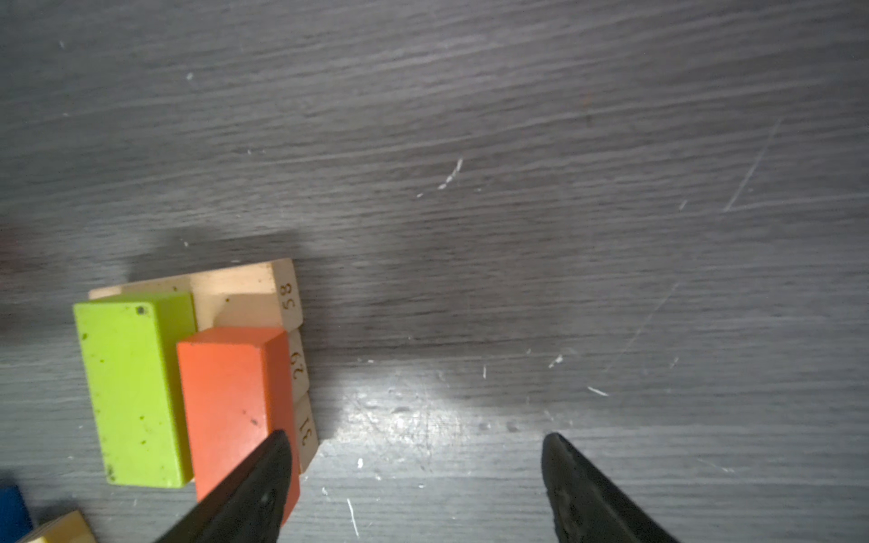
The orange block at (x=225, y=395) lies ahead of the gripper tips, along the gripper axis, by 5 mm.
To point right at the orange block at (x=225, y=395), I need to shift 57 mm to the left and 16 mm up.
